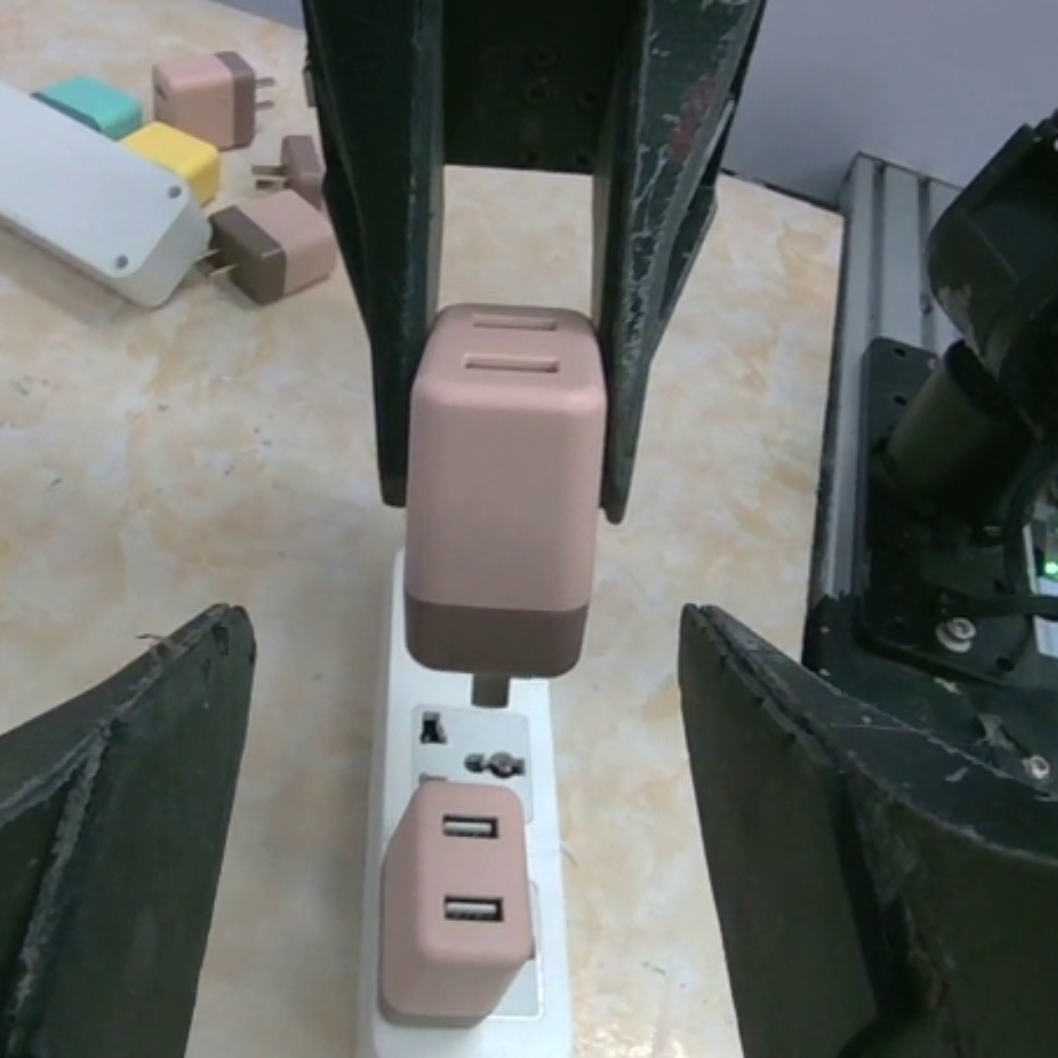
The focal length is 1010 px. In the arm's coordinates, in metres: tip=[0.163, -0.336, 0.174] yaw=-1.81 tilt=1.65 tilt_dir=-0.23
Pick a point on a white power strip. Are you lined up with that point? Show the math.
White power strip: pixel (530, 1012)
Where the gripper would land if lowered vertically: (461, 629)
Error right in the image ≈ 0.038 m
Error up in the image ≈ -0.010 m
Image right, in the arm's axes = (cos(yaw), sin(yaw)) = (cos(-1.81), sin(-1.81)) = (-0.237, -0.972)
Image up, in the arm's axes = (-sin(yaw), cos(yaw)) = (0.972, -0.237)
Move = error right × image right + error up × image up = 0.038 × (-0.237, -0.972) + (-0.010) × (0.972, -0.237) = (-0.019, -0.035) m
Goal = tip + move = (0.163, -0.336) + (-0.019, -0.035) = (0.144, -0.371) m
Length of the move = √((-0.019)² + (-0.035)²) = 0.040 m
Lined up (within 0.02 m)? 0.040 ≥ 0.02, so no
